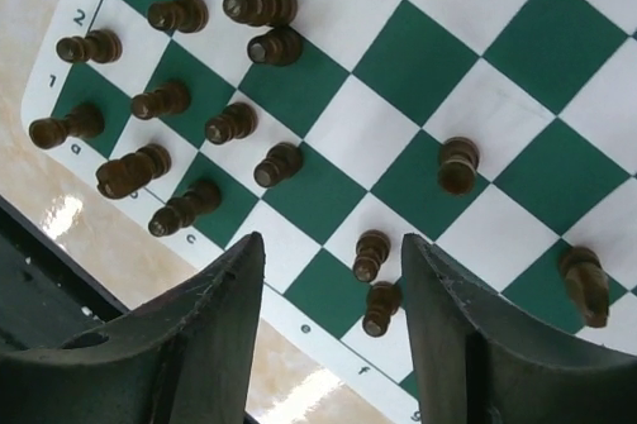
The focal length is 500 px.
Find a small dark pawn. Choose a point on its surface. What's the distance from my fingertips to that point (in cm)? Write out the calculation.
Where the fingertips would meet: pixel (333, 245), depth: about 14.9 cm
Small dark pawn: pixel (99, 47), depth: about 21.8 cm
Forward = object depth - fingertip depth = 21.8 - 14.9 = 6.9 cm
Right of the fingertips: about -10.5 cm
Down from the fingertips: about -7.8 cm
Total distance = sqrt(forward^2 + right^2 + down^2) = sqrt(6.9^2 + (-10.5)^2 + (-7.8)^2) = 14.8 cm
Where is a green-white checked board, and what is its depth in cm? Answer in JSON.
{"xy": [550, 15], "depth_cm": 18.0}
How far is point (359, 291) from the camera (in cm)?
23.8
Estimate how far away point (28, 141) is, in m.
0.260
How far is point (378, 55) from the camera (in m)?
0.200
